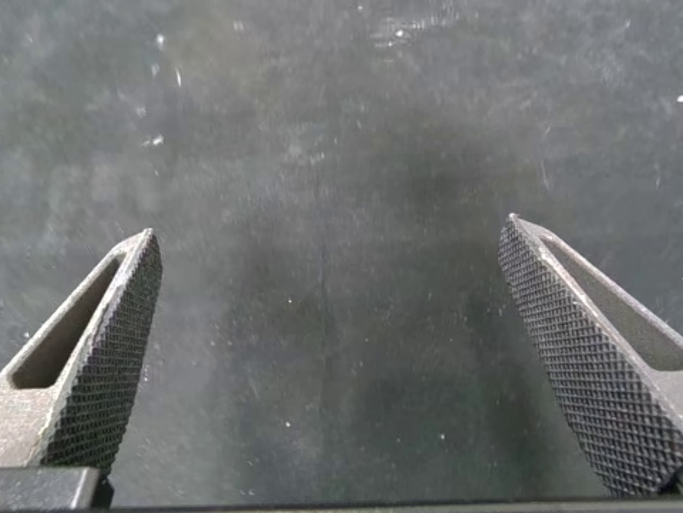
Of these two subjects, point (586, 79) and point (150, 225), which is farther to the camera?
point (586, 79)

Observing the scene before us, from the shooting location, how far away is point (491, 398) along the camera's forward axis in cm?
18.2

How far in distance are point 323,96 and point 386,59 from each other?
1.56 inches

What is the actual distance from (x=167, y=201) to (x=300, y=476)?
0.418 ft

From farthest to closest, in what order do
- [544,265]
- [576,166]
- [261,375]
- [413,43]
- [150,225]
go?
[413,43], [576,166], [150,225], [261,375], [544,265]

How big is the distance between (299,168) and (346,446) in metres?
0.12

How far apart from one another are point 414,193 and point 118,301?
14.5 centimetres

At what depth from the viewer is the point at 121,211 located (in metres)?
0.20

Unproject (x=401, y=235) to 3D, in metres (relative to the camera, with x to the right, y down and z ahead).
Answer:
(0.025, -0.009, 0.200)

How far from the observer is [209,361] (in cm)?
17.6

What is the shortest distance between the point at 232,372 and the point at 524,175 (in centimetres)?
15.3

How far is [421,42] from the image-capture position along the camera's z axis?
0.795ft

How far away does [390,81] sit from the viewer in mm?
231

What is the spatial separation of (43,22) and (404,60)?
0.641 feet

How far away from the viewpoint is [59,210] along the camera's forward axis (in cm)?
19.7

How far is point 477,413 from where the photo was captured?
18.0 cm

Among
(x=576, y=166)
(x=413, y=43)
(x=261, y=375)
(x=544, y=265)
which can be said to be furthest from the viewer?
(x=413, y=43)

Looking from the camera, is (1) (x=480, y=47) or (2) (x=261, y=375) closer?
(2) (x=261, y=375)

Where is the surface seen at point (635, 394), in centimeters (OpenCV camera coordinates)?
(4.8, 2.3, 8.0)

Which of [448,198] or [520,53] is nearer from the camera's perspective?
[448,198]

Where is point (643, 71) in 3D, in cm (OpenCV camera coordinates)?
(14.9, -9.2, 24.3)

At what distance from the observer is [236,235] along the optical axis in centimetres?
19.6

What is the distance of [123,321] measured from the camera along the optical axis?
93 millimetres
